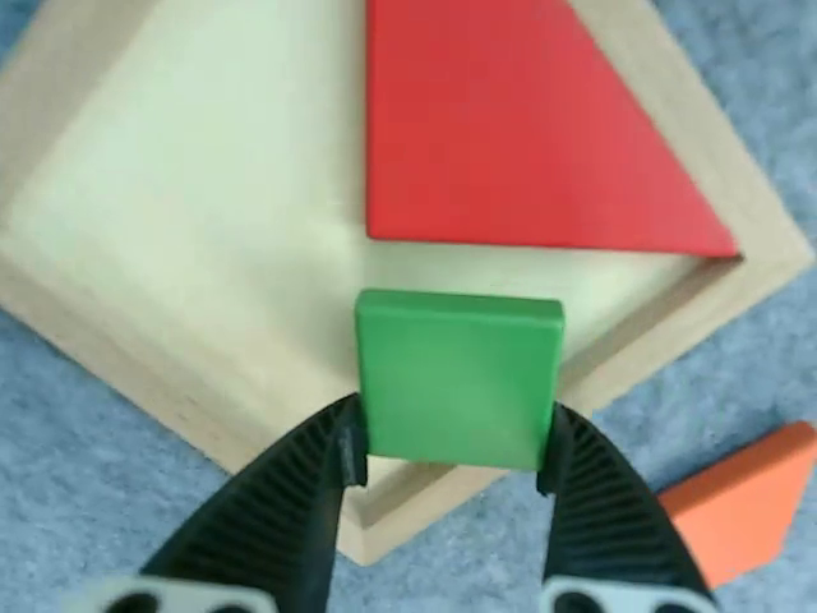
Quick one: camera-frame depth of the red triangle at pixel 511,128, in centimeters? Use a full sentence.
Measured from the camera, the red triangle at pixel 511,128 is 9.7 cm away.
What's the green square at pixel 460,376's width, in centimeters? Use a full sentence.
The green square at pixel 460,376 measures 3.5 cm across.
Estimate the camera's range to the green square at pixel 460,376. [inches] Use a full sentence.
The green square at pixel 460,376 sits 4.1 in from the camera.
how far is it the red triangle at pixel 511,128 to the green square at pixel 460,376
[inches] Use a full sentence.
The straight-line distance between the red triangle at pixel 511,128 and the green square at pixel 460,376 is 1.7 in.
